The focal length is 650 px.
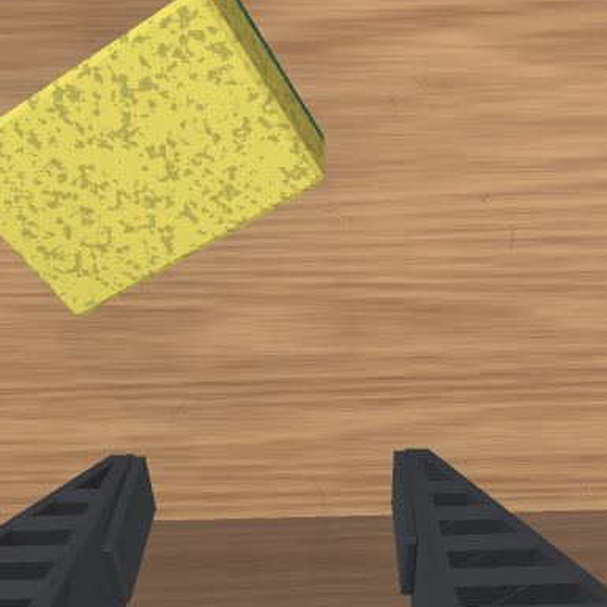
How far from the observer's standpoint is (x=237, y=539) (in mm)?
333

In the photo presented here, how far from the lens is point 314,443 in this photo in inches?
11.68

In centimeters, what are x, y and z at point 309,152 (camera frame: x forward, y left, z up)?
(18.8, -0.2, 4.4)

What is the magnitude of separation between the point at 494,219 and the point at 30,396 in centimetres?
20.5

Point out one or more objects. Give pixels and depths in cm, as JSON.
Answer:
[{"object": "sponge", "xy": [144, 152], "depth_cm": 18.7}]

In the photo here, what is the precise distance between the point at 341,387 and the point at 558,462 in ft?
0.36

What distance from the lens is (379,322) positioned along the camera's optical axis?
0.855ft

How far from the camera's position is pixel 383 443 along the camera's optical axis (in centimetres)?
29.5

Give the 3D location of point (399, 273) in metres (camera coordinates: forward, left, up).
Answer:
(0.248, -0.037, 0.012)

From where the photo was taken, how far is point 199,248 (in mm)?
204

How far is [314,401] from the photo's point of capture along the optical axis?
0.28m

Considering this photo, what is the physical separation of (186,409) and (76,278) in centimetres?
9.7

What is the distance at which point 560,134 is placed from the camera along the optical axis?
0.710 feet

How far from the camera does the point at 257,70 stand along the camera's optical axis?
0.18 meters
